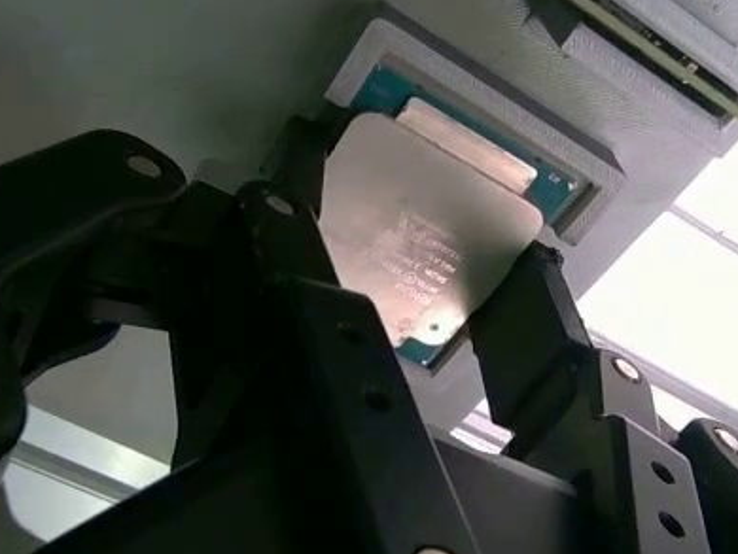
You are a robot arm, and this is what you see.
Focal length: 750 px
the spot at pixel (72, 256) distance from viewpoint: 9.4 cm
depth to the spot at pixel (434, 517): 6.8 cm
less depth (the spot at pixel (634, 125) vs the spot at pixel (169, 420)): the spot at pixel (634, 125)
